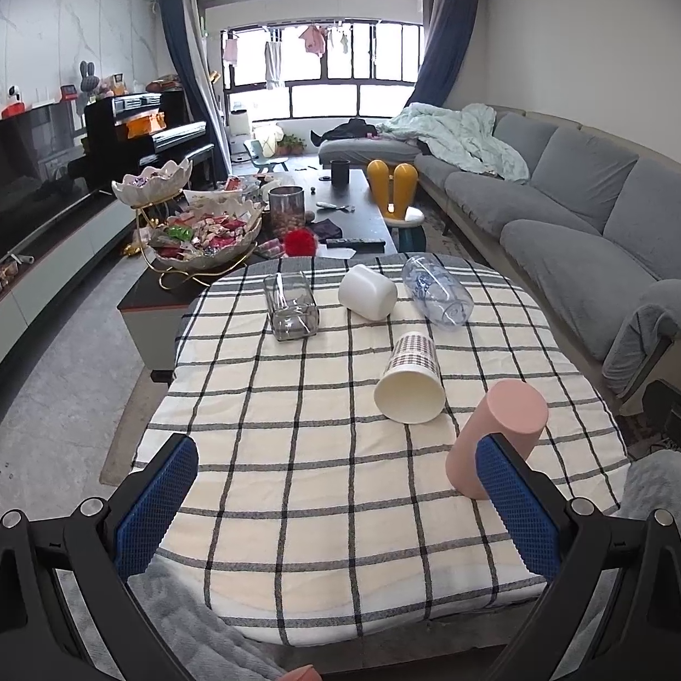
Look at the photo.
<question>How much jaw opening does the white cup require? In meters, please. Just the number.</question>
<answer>0.082</answer>
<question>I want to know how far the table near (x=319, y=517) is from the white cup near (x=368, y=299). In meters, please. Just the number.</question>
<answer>0.291</answer>
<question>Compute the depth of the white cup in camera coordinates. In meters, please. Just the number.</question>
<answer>0.461</answer>
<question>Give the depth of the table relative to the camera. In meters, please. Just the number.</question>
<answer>0.278</answer>
